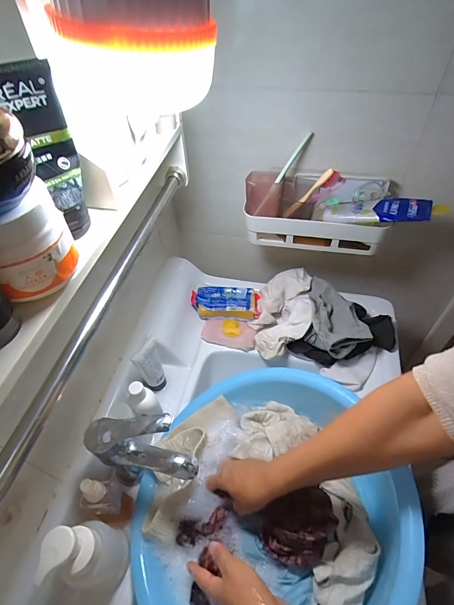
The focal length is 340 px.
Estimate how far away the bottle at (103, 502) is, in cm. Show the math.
Endpoints: (80, 482), (131, 517)
Actual size ≈ 8.2 cm
Size in pixels = √((131 − 80)² + (517 − 482)²) = 62 px
Depth = focal length × actual size ÷ size in pixels = 340 × 8.2 ÷ 62 = 45.0 cm
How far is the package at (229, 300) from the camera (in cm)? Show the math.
Endpoints: (190, 302), (257, 303)
Actual size ≈ 14.1 cm
Size in pixels = √((257 − 190)² + (303 − 302)²) = 67 px
Depth = focal length × actual size ÷ size in pixels = 340 × 14.1 ÷ 67 = 71.6 cm
